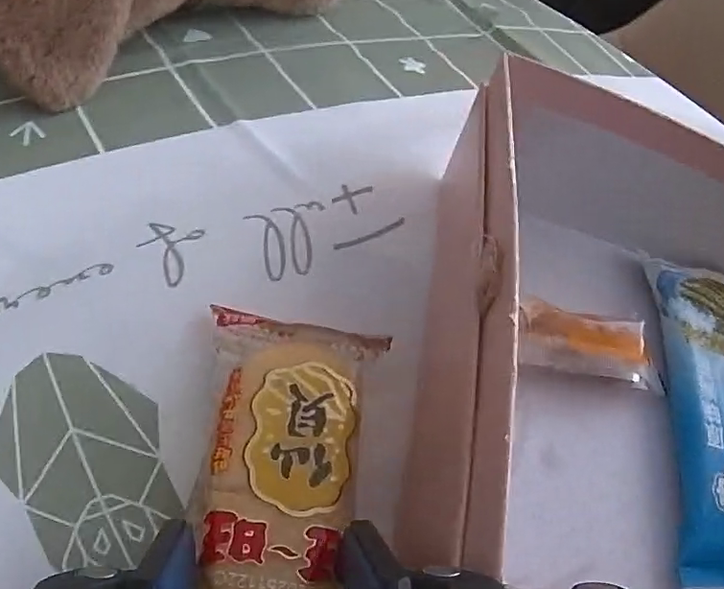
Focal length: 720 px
depth from camera for the rice cracker pack at (x=275, y=495)
(in centimeters) Answer in JSON.
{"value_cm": 14.5}
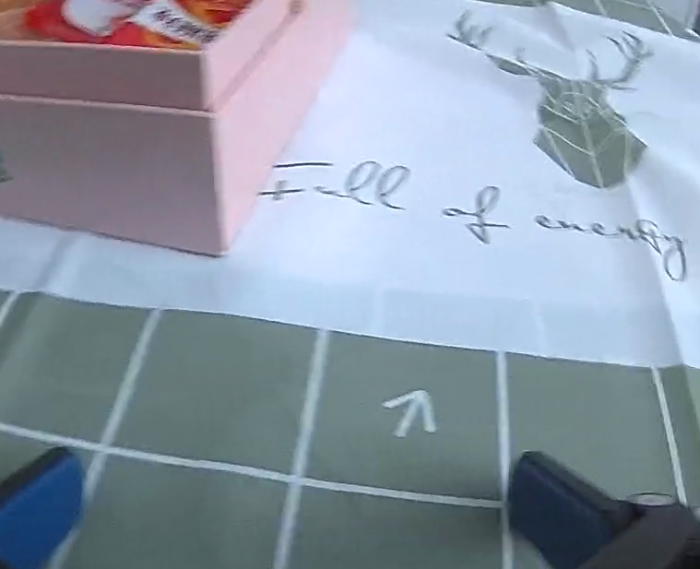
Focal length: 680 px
depth from camera for the spot at pixel (x=617, y=455)
(in centimeters) Answer in JSON.
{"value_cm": 16.3}
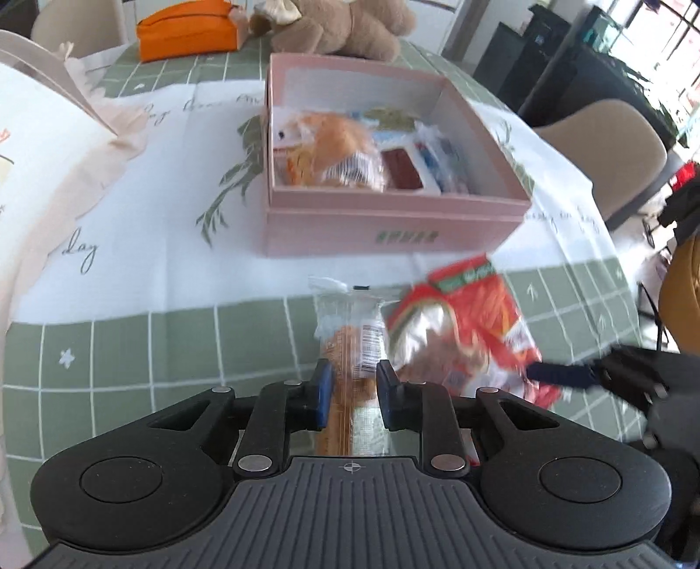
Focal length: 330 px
depth from camera for the pink box at (x=393, y=228)
(in centimeters) Answer in JSON.
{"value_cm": 20.9}
